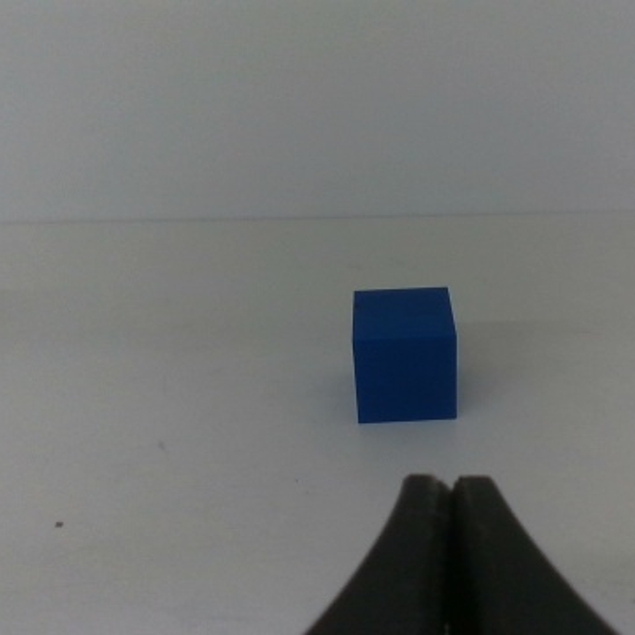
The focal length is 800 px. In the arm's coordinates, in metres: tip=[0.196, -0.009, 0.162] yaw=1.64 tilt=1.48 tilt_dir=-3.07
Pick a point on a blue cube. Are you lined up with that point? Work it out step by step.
Blue cube: at (404, 355)
Going straight down, the gripper lands: below the picture
Gap right in the picture ≈ -0.011 m
Gap up in the picture ≈ 0.245 m
Picture right, in the arm's axes = (cos(yaw), sin(yaw)) = (cos(1.64), sin(1.64)) = (-0.069, 0.998)
Picture up, in the arm's axes = (-sin(yaw), cos(yaw)) = (-0.998, -0.069)
Move = gap right · picture right + gap up · picture up = -0.011 · (-0.069, 0.998) + 0.245 · (-0.998, -0.069) = (-0.244, -0.028) m
Target = tip + move = (0.196, -0.009) + (-0.244, -0.028) = (-0.048, -0.037) m
Distance to move = √((-0.244)² + (-0.028)²) = 0.246 m
Lined up (within 0.02 m)? 0.246 ≥ 0.02, so no
